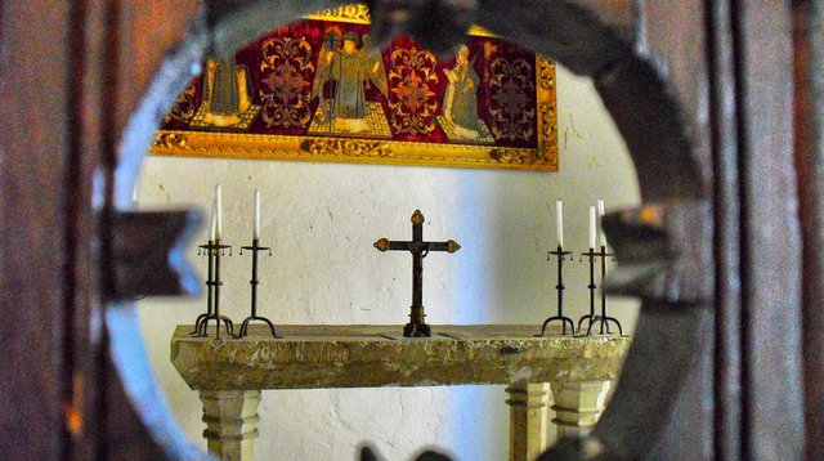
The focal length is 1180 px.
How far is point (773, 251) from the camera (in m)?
2.623
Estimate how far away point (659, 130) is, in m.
2.622
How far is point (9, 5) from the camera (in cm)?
251.9
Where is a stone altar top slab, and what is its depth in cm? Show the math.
Location: (392, 356)
Opposite edges: (171, 359), (623, 356)
Apparent size = sqrt((623 - 171)**2 + (359 - 356)**2) = 452 px
Physical size ~ 188.5 cm
Distance from the camera = focal length * physical size / apparent size = 1180 * 188.5 / 452 = 492.1 cm
